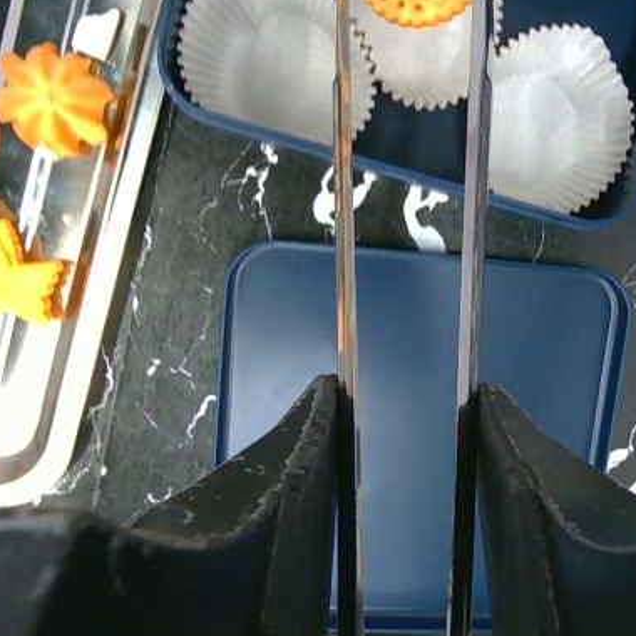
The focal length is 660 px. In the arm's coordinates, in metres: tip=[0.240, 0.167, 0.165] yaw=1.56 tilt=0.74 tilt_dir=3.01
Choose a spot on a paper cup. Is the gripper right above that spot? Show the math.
Paper cup: pixel (261, 15)
Where the gripper would land: (379, 305)
Gap right in the image: about -0.046 m
Gap up in the image: about 0.122 m
Image right, in the arm's axes = (cos(yaw), sin(yaw)) = (cos(1.56), sin(1.56)) = (0.011, 1.000)
Image up, in the arm's axes = (-sin(yaw), cos(yaw)) = (-1.000, 0.011)
Move = gap right * image right + gap up * image up = -0.046 * (0.011, 1.000) + 0.122 * (-1.000, 0.011) = (-0.123, -0.045) m
Target = tip + move = (0.240, 0.167) + (-0.123, -0.045) = (0.117, 0.122) m
Length of the move = sqrt((-0.123)^2 + (-0.045)^2) = 0.131 m
Lined up (within 0.02 m)? 0.131 >= 0.02, so no
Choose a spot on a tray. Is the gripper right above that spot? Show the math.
Tray: pixel (554, 322)
Where the gripper would land: (379, 305)
Gap right in the image: about 0.083 m
Gap up in the image: about -0.010 m
Image right, in the arm's axes = (cos(yaw), sin(yaw)) = (cos(1.56), sin(1.56)) = (0.011, 1.000)
Image up, in the arm's axes = (-sin(yaw), cos(yaw)) = (-1.000, 0.011)
Move = gap right * image right + gap up * image up = 0.083 * (0.011, 1.000) + (-0.010) * (-1.000, 0.011) = (0.011, 0.083) m
Target = tip + move = (0.240, 0.167) + (0.011, 0.083) = (0.251, 0.250) m
Length of the move = sqrt(0.011^2 + 0.083^2) = 0.084 m
Lined up (within 0.02 m)? 0.084 >= 0.02, so no
